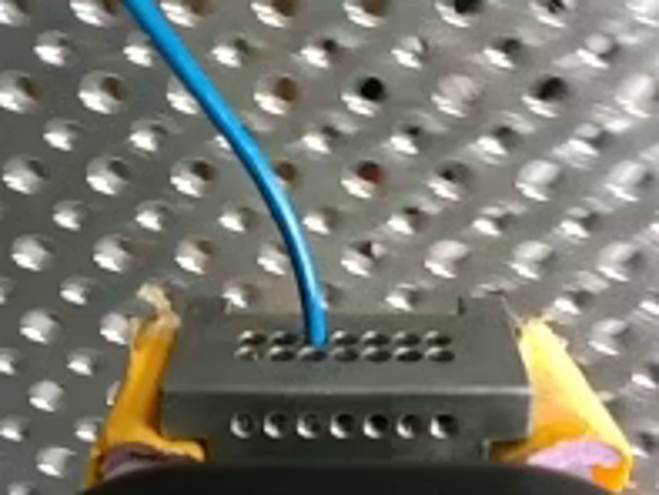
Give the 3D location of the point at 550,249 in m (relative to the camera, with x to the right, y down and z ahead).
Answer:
(0.052, 0.000, 0.237)

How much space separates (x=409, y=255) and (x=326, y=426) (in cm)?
13.1

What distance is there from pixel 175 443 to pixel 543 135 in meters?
0.138

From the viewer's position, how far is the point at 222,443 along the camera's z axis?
0.113 meters

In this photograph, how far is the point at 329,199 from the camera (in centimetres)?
23.5

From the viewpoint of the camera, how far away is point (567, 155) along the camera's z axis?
0.228m

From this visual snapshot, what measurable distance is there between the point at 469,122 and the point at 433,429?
0.412 feet

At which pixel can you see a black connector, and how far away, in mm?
[342, 372], 113 mm

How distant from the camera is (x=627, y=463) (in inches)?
4.52

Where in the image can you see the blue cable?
(178, 61)

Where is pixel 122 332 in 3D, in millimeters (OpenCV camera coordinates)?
(-52, 21, 254)

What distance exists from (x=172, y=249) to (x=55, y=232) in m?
0.028

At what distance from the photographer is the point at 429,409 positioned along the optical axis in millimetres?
110

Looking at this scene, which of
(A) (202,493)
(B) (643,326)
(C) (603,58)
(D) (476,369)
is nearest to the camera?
(A) (202,493)

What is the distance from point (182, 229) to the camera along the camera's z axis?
0.788 ft

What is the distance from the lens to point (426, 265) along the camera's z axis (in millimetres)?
240

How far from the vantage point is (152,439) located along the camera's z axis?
0.113m

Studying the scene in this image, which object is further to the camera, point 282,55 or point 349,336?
point 282,55

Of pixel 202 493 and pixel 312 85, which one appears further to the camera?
pixel 312 85
